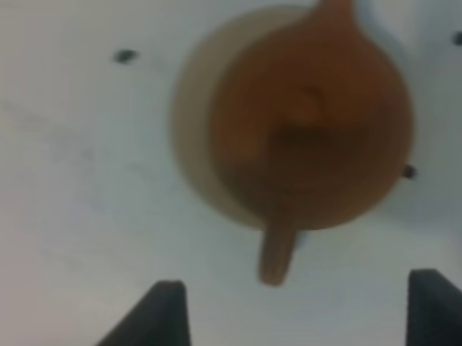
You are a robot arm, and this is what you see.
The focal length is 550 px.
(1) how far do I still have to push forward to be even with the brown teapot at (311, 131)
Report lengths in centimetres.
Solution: Roughly 9.5 cm ahead of the tips.
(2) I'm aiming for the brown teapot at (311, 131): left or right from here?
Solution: Going by the photo, right.
